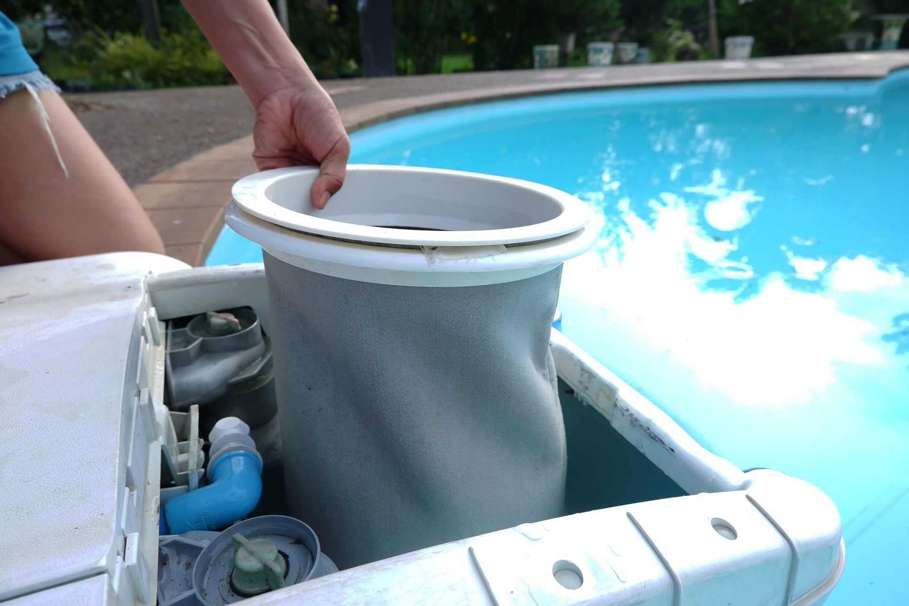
Depth estimate for the grey plastic filter basket near column 414, row 351, please. In inches, please.
Answer:
The distance from the camera to the grey plastic filter basket near column 414, row 351 is 16.3 in.
I'm trying to tell which is farther from the camera, the blue pvc elbow pipe near column 218, row 495 or the spot at column 372, row 330.
Answer:
Depth comparison of the blue pvc elbow pipe near column 218, row 495 and the spot at column 372, row 330: the farther is the blue pvc elbow pipe near column 218, row 495.
What distance is the spot at column 261, row 405 from the camera at, in inches?
Answer:
Along the camera's viewing axis, the spot at column 261, row 405 is 25.8 in out.
From where this photo was taken, how far away is the spot at column 186, row 503, in inches?
Answer:
The spot at column 186, row 503 is at a depth of 18.9 in.
